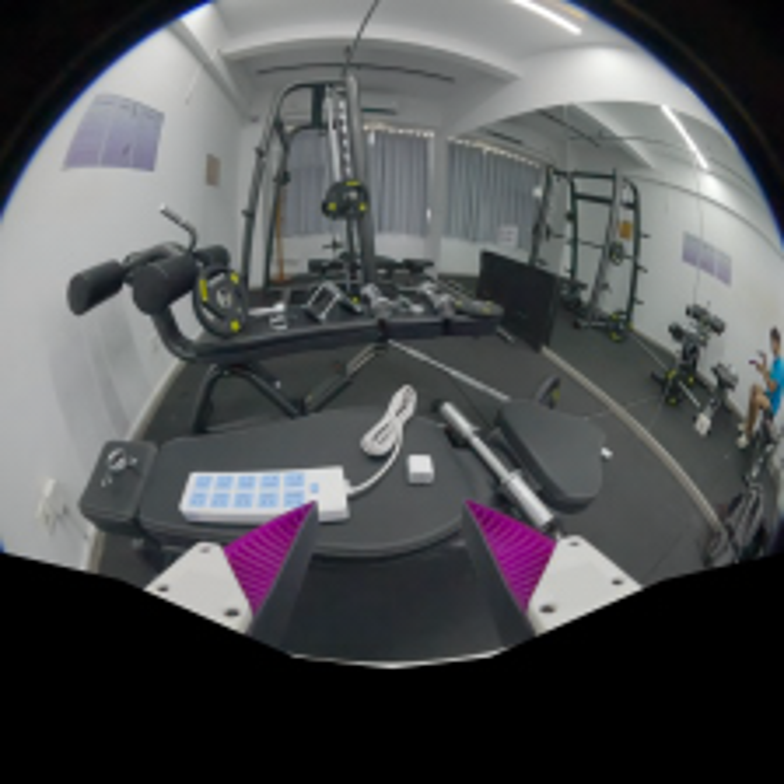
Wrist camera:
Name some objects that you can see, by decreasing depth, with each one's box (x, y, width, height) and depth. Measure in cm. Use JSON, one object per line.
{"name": "gray curtain", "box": [444, 144, 95, 104], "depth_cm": 409.3}
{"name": "gray curtain", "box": [284, 130, 146, 108], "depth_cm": 367.4}
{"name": "black flat panel", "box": [476, 252, 84, 98], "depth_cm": 243.9}
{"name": "dumbbell", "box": [416, 284, 39, 31], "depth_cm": 112.1}
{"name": "dumbbell", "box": [360, 284, 36, 34], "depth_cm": 103.1}
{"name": "black weight plate", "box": [192, 266, 56, 70], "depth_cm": 87.6}
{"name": "black weight bench", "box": [66, 245, 431, 189], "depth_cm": 57.1}
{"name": "small white cube adapter", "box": [406, 455, 28, 28], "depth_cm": 53.4}
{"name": "white power strip", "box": [178, 466, 172, 59], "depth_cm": 44.0}

